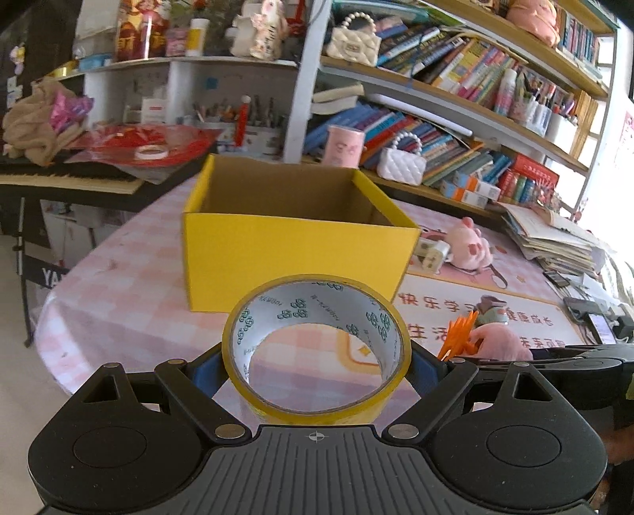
What is the distance between the camera and the spot at (438, 265)?
Its depth is about 46.3 cm.
Is the spot at (496, 190) more in the foreground than the spot at (407, 33)? Return a boolean.
false
Point to a yellow box, then give the depth in cm.
(295, 254), 28.5 cm
So how far away from us is the tape roll at (316, 349) in this picture?
30.0 cm or so.
